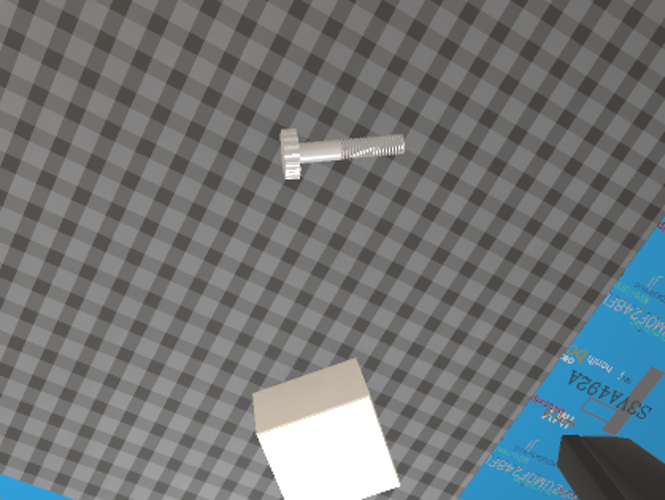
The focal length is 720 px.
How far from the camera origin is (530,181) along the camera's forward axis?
0.39m

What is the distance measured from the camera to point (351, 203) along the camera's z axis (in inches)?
14.78

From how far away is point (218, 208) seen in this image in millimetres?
365

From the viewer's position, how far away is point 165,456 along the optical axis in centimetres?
40.9

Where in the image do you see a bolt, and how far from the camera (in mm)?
[334,150], 348 mm

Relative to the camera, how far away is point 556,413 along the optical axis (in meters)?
1.38

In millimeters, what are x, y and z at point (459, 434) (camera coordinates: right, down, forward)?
(76, 111, 434)

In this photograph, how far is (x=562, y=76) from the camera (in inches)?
14.59

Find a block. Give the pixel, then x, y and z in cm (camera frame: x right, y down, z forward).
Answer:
(324, 440), at (-0.4, 10.0, 37.2)

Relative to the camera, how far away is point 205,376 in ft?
1.30

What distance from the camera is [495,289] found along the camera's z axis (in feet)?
1.33
